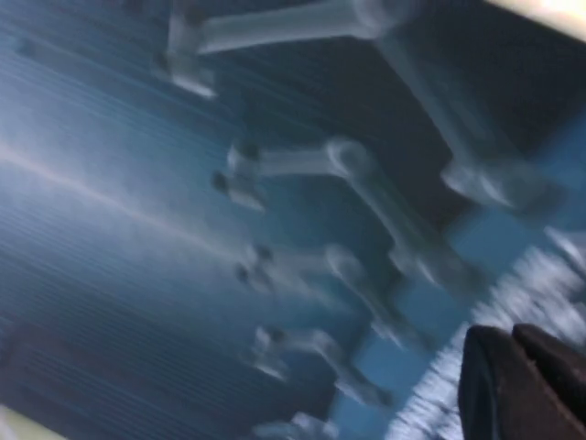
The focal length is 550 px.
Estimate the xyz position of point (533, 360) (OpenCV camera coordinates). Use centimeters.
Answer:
(4.2, 2.3, 9.6)

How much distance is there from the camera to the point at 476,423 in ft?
0.335

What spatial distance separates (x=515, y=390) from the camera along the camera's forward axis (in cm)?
8.5

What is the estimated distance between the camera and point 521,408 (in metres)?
0.079

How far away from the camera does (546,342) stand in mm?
102

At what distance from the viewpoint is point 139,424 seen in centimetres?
26.2

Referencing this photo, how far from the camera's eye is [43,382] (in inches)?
10.32

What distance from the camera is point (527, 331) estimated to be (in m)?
0.107

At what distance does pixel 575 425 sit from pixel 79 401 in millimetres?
238

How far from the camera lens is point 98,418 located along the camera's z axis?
0.261m

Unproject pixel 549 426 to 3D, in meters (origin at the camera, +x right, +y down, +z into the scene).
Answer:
(0.035, 0.027, 0.075)

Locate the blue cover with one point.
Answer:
(184,230)
